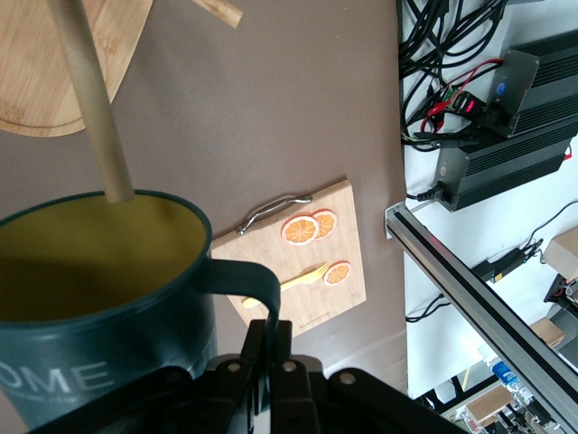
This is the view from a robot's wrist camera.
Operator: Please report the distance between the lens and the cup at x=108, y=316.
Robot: 96 millimeters or so.
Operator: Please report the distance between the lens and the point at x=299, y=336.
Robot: 758 millimeters or so.
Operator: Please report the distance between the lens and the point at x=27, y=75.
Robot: 291 millimeters or so.
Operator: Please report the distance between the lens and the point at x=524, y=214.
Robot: 838 millimeters or so.
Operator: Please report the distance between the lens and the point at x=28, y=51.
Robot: 282 millimeters or so.
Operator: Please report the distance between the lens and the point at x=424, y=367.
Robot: 1261 millimeters or so.
